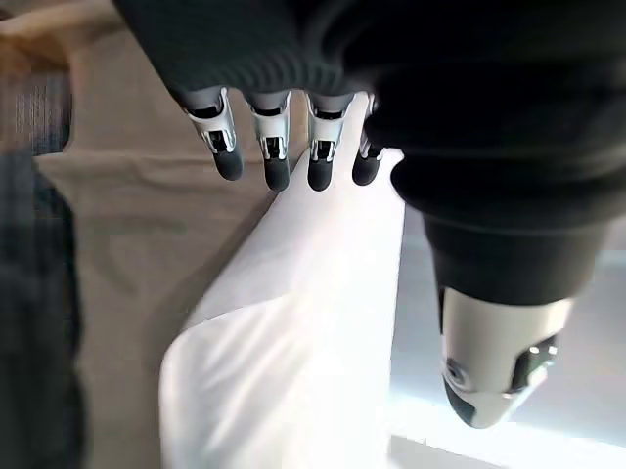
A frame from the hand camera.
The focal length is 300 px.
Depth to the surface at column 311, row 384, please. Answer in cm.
It's roughly 36.2 centimetres from the lens.
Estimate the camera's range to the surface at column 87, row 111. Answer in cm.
Its depth is about 40.4 centimetres.
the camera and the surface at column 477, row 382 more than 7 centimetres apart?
yep
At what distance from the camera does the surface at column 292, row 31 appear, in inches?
Its depth is about 2.8 inches.
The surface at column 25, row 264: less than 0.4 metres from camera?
nope
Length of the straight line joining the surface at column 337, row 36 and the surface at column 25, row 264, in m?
Estimated: 0.780 metres.
